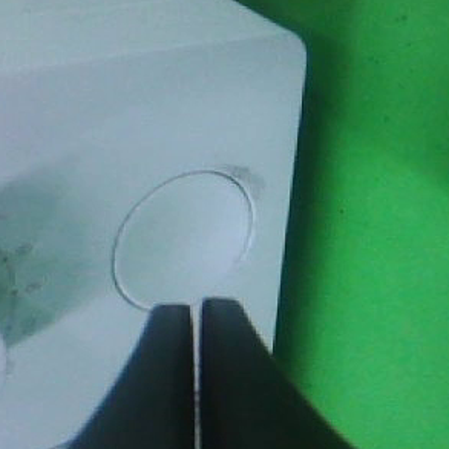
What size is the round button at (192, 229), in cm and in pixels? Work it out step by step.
Physical span ≈ 3.4 cm
Edges: (131, 301), (235, 180)
Span in the image = √((235 − 131)² + (301 − 180)²) = 160 px
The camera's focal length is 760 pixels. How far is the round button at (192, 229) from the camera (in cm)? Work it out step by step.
Depth = focal length × physical span ÷ span in the image = 760 × 3.4 ÷ 160 = 16.1 cm
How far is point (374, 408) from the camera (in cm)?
19.0
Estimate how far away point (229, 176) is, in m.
0.160
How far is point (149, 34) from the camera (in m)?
0.159
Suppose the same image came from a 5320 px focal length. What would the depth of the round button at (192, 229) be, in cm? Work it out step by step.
Depth = focal length × physical span ÷ span in the image = 5320 × 3.4 ÷ 160 = 113.0 cm
